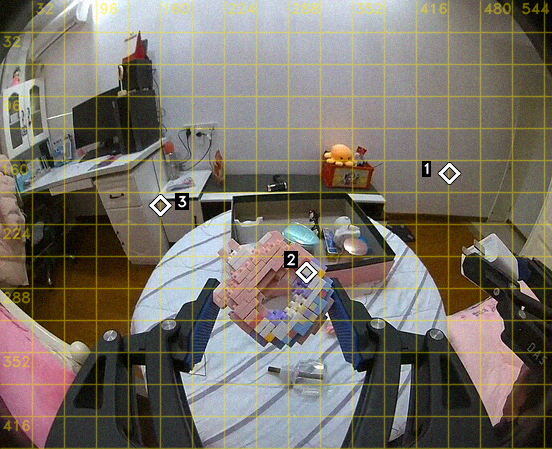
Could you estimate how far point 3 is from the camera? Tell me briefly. 1195 millimetres.
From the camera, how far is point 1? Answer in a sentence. I'd estimate 1518 millimetres.
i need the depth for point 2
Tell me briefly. Around 100 millimetres.
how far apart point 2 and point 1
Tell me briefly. Estimated: 2326 millimetres.
